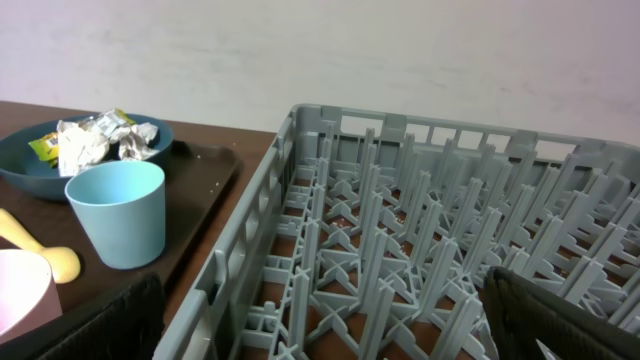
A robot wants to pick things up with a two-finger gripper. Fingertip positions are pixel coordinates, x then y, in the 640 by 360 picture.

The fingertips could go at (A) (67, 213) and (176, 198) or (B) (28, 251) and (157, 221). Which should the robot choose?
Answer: A

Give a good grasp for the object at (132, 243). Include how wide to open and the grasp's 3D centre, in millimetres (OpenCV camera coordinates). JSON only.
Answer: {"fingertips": [[64, 222], [175, 196]], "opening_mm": 90, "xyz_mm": [-176, 27, 296]}

